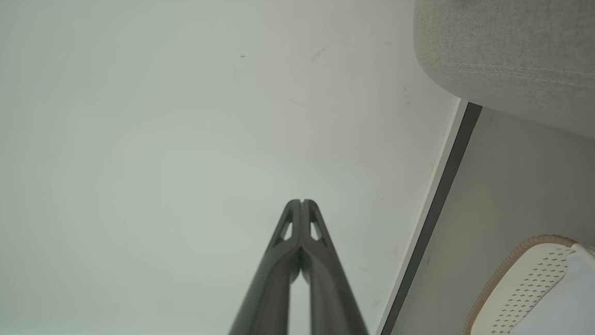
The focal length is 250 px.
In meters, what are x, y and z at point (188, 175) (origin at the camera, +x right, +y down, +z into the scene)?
(-0.293, 0.022, 0.677)

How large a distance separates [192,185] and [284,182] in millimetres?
250

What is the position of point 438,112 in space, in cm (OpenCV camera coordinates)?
(35.7, -14.0, 63.6)

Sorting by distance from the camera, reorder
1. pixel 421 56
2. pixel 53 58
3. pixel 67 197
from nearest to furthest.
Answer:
pixel 421 56 < pixel 53 58 < pixel 67 197

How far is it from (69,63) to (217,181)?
0.415 m

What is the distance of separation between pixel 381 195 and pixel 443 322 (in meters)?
0.423

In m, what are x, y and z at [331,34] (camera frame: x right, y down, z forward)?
(0.074, -0.291, 0.570)

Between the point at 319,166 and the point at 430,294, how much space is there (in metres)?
0.554

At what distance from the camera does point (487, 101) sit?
27.2cm

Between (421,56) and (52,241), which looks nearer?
(421,56)

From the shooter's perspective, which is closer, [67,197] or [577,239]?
[577,239]

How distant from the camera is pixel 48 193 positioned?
67.3 cm

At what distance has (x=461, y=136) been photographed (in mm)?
650

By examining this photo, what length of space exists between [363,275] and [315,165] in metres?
0.442

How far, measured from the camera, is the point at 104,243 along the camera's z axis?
0.741 meters

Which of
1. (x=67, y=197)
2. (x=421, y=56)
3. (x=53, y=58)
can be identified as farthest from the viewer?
(x=67, y=197)

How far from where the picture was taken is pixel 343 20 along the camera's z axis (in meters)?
0.561

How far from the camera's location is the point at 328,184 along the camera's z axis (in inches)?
27.41

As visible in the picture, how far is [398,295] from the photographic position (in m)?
0.849

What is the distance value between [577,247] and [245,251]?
0.734 m

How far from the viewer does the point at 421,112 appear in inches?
25.00

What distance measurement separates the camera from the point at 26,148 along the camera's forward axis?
0.624m
